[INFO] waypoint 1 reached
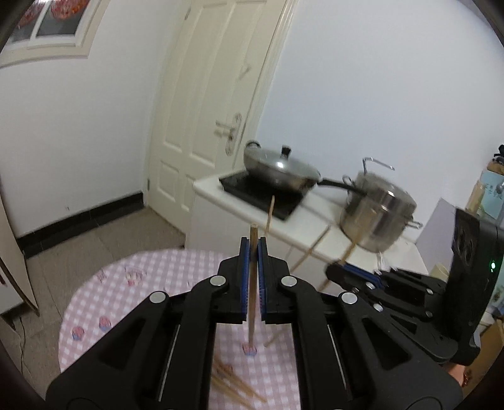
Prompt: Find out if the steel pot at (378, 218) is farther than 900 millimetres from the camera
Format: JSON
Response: {"result": false}

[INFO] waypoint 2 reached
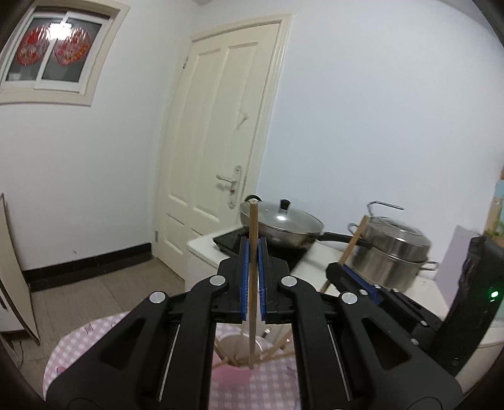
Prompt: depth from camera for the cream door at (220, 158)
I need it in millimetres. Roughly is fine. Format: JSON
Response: {"result_mm": 1163}

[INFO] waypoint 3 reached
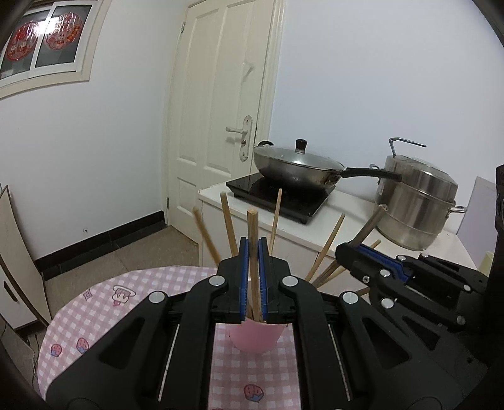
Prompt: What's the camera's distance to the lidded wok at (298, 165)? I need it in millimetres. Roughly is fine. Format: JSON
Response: {"result_mm": 518}

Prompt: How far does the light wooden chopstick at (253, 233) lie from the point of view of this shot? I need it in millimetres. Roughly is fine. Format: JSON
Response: {"result_mm": 123}

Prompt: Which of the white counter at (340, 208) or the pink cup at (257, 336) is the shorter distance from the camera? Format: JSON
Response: {"result": "pink cup"}

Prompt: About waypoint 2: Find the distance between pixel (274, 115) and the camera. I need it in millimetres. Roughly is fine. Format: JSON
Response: {"result_mm": 966}

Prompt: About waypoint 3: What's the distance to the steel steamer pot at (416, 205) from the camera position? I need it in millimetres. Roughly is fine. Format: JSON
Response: {"result_mm": 386}

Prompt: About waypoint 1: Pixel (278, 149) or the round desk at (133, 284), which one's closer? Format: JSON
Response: {"result": "round desk at (133, 284)"}

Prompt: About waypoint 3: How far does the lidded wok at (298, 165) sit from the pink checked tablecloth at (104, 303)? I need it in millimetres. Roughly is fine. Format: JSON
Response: {"result_mm": 561}

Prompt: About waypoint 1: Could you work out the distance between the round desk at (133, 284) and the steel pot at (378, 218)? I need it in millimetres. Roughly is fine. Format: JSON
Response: {"result_mm": 721}

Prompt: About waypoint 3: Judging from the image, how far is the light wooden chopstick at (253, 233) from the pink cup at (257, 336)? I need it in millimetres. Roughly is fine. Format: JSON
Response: {"result_mm": 172}

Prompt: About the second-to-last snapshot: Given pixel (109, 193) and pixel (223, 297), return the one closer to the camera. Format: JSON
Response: {"result": "pixel (223, 297)"}

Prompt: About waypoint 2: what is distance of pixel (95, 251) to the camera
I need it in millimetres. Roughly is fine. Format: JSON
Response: {"result_mm": 1173}

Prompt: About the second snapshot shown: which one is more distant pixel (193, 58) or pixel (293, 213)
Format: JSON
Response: {"result": "pixel (193, 58)"}

